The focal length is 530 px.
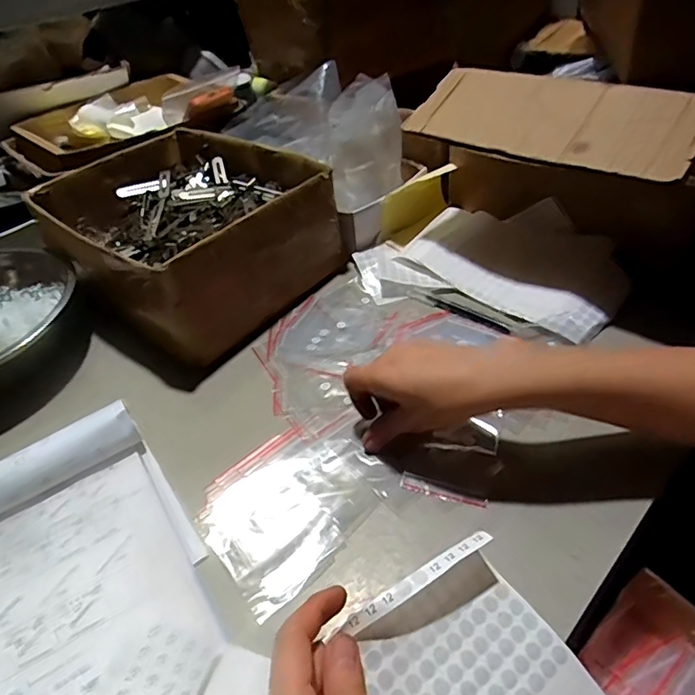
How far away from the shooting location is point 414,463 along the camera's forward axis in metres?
0.485

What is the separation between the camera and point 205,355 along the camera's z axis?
543 millimetres

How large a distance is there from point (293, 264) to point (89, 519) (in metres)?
0.329

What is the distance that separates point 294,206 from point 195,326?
172 millimetres

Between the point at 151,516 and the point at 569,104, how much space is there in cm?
53.0

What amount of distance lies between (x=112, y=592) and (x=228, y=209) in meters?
0.437

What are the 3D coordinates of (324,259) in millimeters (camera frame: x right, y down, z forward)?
(-28, -109, 653)

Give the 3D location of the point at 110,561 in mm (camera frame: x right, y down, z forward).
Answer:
(-176, 159, 392)

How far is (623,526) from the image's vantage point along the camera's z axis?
0.386 meters

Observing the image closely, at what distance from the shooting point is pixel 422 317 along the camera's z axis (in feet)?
1.896

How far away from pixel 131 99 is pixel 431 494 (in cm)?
85.4

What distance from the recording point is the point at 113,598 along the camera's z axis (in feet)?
1.225

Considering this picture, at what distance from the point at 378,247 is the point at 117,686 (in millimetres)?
514

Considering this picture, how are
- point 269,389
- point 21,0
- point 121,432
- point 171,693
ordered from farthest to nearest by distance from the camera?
point 21,0, point 269,389, point 121,432, point 171,693

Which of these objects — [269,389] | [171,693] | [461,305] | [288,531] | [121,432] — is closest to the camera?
[171,693]

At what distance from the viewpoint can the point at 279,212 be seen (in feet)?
1.841

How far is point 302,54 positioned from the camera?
77.8 centimetres

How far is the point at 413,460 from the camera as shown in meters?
0.485

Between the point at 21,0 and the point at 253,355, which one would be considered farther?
the point at 21,0

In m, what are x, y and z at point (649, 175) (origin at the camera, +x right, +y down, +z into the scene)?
(0.254, -0.145, 0.444)

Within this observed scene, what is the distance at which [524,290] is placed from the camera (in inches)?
22.54

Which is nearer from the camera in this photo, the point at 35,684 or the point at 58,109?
the point at 35,684

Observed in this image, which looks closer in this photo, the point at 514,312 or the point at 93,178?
the point at 514,312
